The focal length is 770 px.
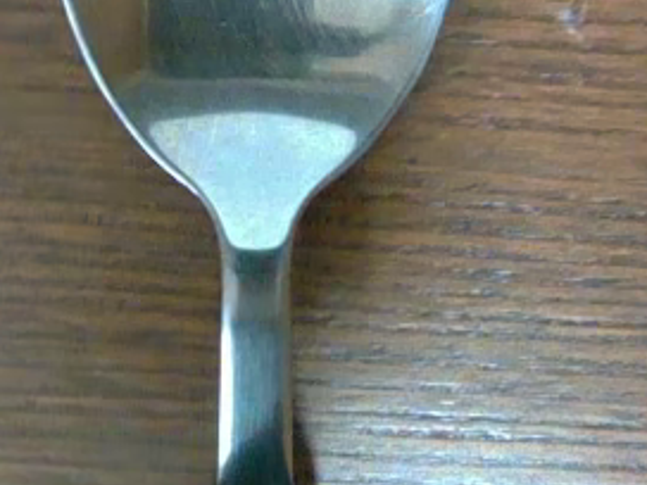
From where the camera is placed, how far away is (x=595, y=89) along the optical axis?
94mm

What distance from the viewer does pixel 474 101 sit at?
0.093 meters

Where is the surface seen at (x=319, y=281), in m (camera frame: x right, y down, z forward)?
(-0.001, 0.005, 0.095)

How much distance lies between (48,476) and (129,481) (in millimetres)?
10

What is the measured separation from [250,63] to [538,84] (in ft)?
0.117

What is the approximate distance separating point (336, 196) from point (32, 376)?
0.044 metres

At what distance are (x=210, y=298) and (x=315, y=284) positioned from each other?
1.3 cm

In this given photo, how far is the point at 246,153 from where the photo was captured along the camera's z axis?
3.25 inches

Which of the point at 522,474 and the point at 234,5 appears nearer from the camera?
the point at 234,5

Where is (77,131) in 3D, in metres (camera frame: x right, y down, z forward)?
(-0.029, -0.013, 0.089)

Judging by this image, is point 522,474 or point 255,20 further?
point 522,474

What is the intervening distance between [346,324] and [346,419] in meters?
0.012

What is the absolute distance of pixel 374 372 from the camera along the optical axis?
0.098m

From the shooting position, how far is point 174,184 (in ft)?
0.299

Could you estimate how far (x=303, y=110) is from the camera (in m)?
0.081

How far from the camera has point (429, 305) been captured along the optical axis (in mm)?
97

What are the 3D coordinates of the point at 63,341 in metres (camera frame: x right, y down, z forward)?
(-0.032, 0.012, 0.093)

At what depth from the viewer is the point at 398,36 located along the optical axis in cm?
8.1

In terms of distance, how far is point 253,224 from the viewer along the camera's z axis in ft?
0.282

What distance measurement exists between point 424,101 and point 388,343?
30 mm
